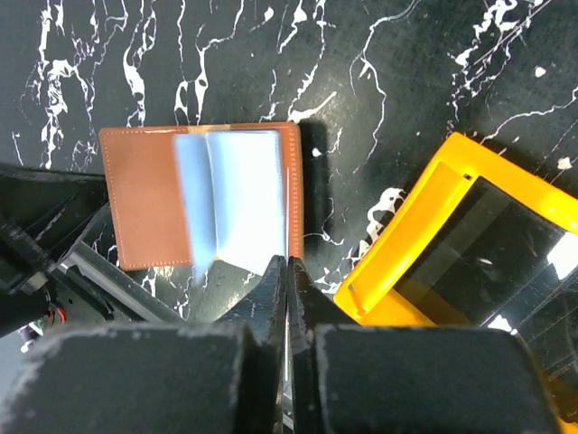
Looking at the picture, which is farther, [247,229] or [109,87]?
[109,87]

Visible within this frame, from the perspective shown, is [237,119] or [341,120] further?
[237,119]

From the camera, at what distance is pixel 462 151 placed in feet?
0.532

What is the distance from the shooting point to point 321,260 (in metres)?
0.253

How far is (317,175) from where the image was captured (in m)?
0.236

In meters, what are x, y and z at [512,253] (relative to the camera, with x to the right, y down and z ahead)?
(0.122, 0.018, 0.194)

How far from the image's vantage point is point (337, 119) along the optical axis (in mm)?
221

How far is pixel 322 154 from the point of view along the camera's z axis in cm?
23.1

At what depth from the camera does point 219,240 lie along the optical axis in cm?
25.5

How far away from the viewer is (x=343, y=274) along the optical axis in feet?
0.817

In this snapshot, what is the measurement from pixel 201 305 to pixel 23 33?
281 millimetres

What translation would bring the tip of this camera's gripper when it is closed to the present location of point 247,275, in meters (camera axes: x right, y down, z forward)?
(-0.034, 0.024, 0.133)

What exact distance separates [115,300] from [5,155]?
187 mm

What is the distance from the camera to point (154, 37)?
25.5 cm

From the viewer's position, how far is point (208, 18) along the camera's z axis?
0.235 metres

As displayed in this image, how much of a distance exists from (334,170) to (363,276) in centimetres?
7.1

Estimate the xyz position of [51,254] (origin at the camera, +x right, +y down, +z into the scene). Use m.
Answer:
(-0.156, 0.022, 0.227)

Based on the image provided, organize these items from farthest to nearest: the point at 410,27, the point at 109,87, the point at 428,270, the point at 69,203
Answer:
1. the point at 109,87
2. the point at 69,203
3. the point at 428,270
4. the point at 410,27

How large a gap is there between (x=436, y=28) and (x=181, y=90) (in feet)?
0.570

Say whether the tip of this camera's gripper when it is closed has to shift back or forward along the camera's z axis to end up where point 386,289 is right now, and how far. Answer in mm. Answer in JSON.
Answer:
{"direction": "forward", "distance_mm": 43}

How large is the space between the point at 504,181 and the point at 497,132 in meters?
0.064

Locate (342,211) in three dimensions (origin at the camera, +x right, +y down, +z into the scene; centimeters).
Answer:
(3.3, -0.6, 23.6)

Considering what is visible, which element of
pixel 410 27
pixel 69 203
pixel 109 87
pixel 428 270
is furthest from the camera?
pixel 109 87

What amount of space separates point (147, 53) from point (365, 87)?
16.6 cm

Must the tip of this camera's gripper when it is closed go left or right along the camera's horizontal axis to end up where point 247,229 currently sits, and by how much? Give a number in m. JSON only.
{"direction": "left", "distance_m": 0.029}

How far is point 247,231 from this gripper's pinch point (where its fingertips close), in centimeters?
9.7

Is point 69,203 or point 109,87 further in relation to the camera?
point 109,87
